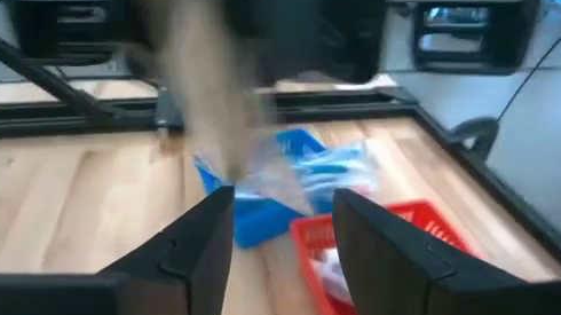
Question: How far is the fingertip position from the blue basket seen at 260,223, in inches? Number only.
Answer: 10.7

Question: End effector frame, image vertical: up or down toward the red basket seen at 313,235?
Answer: down

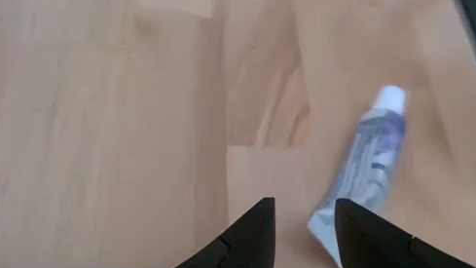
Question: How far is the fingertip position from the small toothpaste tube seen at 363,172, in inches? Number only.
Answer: 1.9

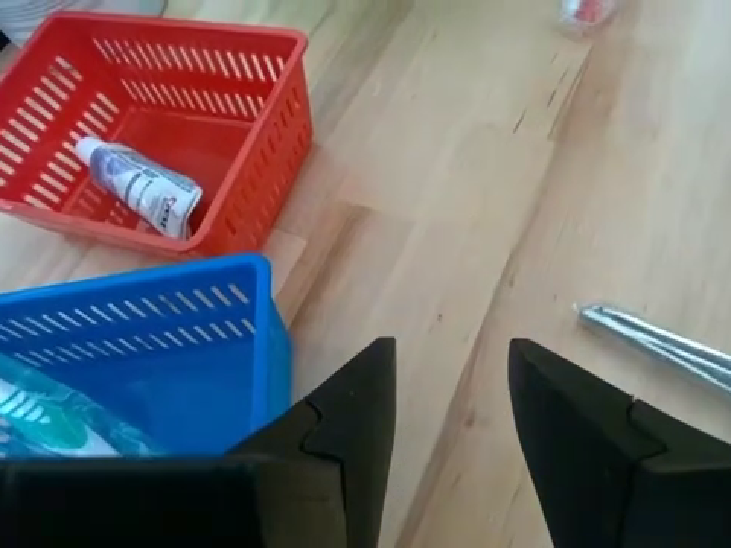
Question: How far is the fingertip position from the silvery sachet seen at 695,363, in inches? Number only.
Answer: 4.5

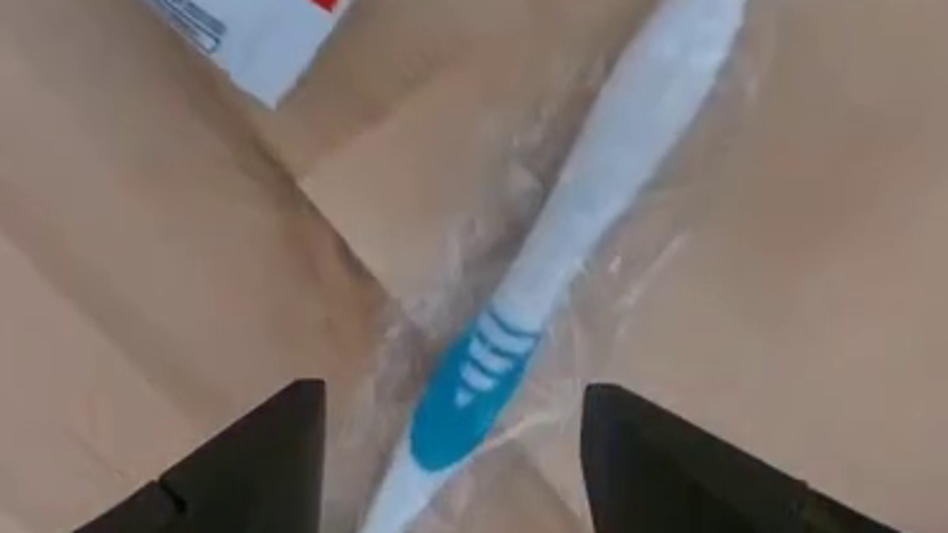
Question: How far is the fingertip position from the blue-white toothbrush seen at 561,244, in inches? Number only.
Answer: 1.5

